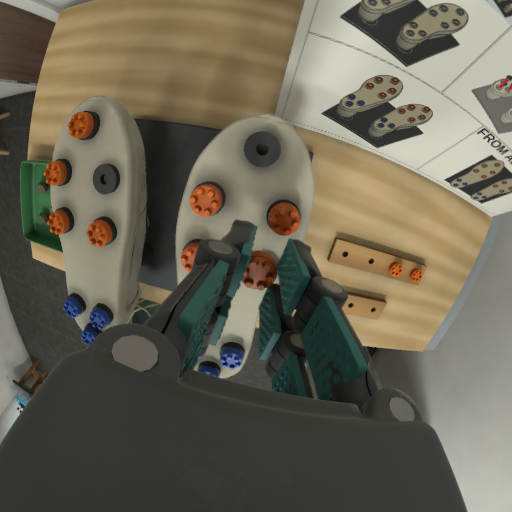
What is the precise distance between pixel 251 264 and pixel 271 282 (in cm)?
1.8

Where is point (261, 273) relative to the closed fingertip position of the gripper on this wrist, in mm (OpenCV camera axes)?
(3, -5, 11)

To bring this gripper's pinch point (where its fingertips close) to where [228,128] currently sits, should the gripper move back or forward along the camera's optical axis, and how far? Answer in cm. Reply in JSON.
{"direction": "forward", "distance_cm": 2.7}

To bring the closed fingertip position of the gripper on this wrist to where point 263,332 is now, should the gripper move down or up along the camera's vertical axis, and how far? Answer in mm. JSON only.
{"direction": "down", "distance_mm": 24}

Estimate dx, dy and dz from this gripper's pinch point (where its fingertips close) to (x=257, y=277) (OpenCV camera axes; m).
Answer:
(0.000, -0.002, 0.012)

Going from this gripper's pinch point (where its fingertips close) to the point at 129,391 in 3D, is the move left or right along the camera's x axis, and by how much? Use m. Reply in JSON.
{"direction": "left", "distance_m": 0.018}

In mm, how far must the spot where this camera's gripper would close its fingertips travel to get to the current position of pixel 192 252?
68

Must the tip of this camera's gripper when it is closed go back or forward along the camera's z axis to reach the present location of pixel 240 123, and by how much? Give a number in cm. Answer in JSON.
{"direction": "forward", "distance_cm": 2.6}

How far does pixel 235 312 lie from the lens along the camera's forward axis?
0.699 feet

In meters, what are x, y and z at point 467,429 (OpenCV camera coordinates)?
(0.843, 0.691, 0.537)

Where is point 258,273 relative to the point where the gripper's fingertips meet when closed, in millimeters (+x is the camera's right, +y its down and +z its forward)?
(1, -5, 11)

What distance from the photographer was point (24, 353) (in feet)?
5.66

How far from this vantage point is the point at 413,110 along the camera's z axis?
0.605 feet

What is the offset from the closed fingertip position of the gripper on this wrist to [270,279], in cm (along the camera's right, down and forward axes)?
(0.8, -0.2, 0.8)

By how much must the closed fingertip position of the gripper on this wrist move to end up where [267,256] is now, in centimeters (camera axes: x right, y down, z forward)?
(0.6, -1.5, 1.0)

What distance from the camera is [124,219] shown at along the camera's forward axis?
183 mm

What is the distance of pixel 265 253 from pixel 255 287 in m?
0.02

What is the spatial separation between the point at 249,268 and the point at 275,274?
0.60 inches

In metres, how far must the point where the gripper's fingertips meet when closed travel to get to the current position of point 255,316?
0.09

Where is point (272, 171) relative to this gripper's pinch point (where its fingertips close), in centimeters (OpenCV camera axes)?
(1.1, -7.4, 3.7)
